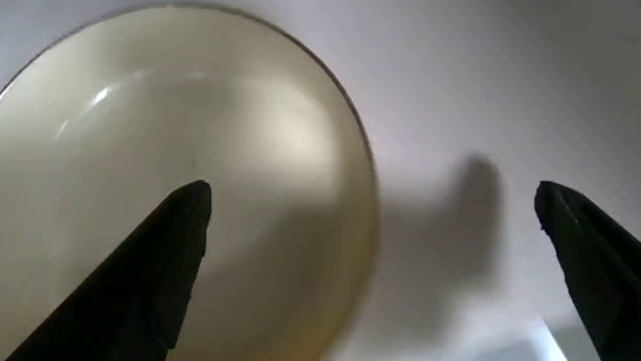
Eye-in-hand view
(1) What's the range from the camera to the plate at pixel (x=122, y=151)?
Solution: about 7.4 in
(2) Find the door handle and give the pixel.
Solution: I don't see the door handle anywhere in the frame.
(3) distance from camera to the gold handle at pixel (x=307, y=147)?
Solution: This image doesn't seem to have a gold handle in it.
